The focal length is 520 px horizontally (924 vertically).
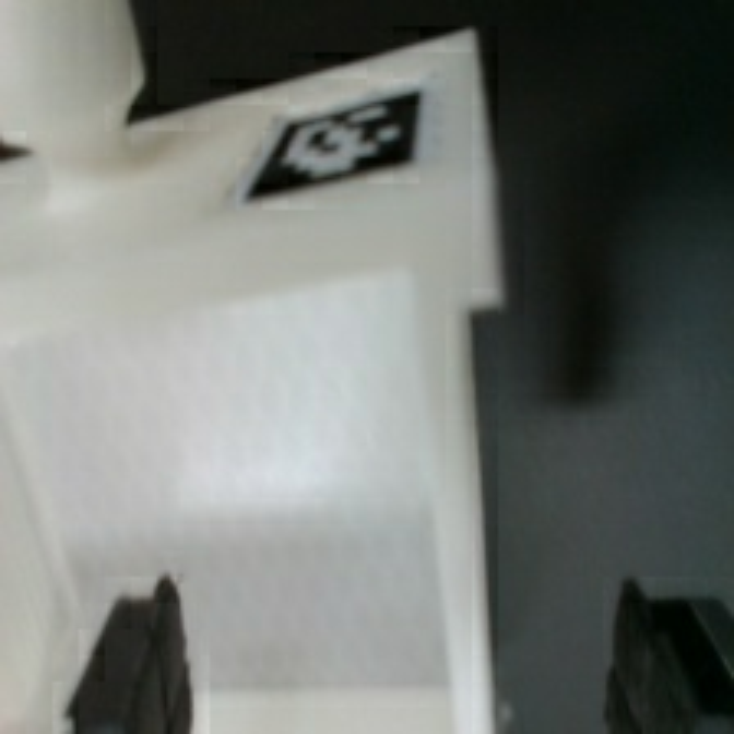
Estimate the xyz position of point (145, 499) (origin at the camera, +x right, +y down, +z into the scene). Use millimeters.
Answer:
(-53, 18, 121)

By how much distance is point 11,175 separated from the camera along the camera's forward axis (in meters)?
0.097

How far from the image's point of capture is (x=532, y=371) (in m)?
0.100

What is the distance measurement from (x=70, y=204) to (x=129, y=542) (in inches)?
2.62

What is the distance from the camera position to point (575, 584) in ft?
0.367

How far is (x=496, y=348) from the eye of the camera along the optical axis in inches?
3.94

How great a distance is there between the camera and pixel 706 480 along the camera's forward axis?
102 millimetres

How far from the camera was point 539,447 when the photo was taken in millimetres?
105

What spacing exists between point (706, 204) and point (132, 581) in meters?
0.131

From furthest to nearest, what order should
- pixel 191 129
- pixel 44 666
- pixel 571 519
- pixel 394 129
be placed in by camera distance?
pixel 44 666 > pixel 571 519 > pixel 191 129 > pixel 394 129

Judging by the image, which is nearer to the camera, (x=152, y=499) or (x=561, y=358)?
(x=561, y=358)

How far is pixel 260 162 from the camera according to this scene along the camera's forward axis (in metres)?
0.068

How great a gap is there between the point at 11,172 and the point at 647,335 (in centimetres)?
12.1

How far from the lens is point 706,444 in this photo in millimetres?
100

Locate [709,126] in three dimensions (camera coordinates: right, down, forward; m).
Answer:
(0.055, -0.022, 0.085)

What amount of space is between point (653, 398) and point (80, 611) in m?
0.137

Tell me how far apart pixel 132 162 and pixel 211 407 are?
0.132 ft

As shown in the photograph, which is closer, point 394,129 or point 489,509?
point 394,129

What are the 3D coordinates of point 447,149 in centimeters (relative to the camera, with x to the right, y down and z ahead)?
(0.8, -1.3, 5.6)

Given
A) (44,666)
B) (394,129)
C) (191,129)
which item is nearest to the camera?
(394,129)

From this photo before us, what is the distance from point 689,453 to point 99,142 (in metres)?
0.106

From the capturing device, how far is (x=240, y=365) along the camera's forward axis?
0.107m

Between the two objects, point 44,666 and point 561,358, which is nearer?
point 561,358
